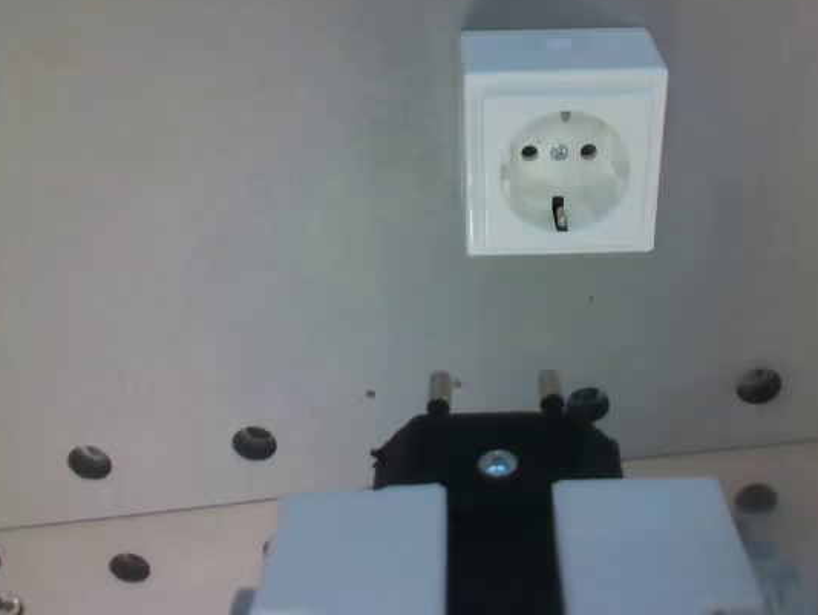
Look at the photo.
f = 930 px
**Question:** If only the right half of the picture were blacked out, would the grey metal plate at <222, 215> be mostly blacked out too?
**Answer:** no

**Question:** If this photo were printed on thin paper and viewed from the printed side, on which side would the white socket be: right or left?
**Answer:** right

